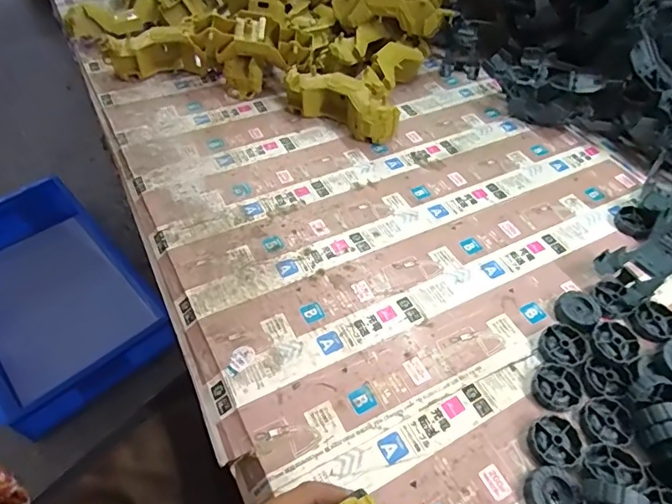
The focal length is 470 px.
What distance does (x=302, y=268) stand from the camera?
48.2 cm

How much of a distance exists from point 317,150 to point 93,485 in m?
0.437

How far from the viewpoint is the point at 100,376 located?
1058 mm

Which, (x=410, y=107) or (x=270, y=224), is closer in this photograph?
(x=270, y=224)

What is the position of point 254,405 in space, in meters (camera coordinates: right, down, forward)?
(-0.068, 0.128, 0.390)

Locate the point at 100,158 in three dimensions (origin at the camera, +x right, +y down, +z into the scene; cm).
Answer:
(-87.9, -35.0, 175.7)

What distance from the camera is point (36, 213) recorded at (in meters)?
1.428

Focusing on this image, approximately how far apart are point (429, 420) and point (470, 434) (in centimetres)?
3.4

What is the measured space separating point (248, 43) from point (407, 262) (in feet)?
1.282

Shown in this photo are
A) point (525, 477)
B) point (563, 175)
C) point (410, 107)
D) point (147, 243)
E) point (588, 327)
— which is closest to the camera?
point (525, 477)

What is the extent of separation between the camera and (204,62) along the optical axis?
68.9 cm

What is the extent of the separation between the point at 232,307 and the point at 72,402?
813 millimetres

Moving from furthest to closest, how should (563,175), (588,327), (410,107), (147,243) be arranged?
(410,107) → (563,175) → (147,243) → (588,327)

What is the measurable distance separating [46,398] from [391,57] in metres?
0.962

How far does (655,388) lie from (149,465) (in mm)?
442

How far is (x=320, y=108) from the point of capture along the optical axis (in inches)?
26.00

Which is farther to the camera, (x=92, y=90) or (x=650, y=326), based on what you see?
(x=92, y=90)

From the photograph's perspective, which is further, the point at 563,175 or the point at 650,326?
the point at 563,175

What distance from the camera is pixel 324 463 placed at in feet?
1.185

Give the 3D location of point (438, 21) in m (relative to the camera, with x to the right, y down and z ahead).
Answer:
(0.151, -0.339, 0.690)

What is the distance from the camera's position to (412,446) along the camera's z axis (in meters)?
0.373

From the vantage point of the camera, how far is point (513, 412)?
1.290 feet

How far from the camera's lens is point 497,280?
0.480 meters
